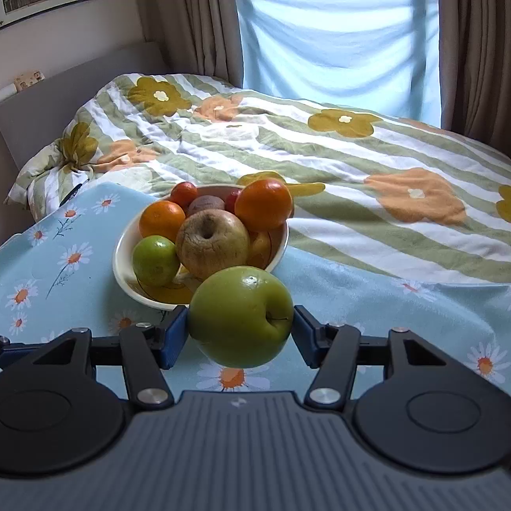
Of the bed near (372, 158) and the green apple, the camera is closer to the green apple.
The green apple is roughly 0.046 metres across.
